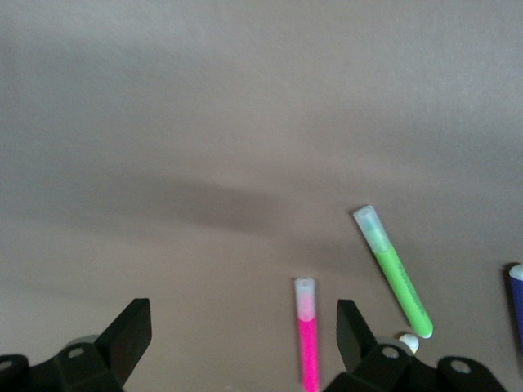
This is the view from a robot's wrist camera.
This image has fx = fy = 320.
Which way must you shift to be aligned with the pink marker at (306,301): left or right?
right
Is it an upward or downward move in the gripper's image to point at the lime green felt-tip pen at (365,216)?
up
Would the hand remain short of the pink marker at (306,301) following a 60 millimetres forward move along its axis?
yes
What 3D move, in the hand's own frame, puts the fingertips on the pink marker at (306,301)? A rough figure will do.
47 millimetres to the right, 38 millimetres down and 111 millimetres forward
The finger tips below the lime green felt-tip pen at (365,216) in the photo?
yes
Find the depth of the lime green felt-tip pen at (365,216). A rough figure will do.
242 millimetres
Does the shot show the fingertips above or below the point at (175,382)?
above
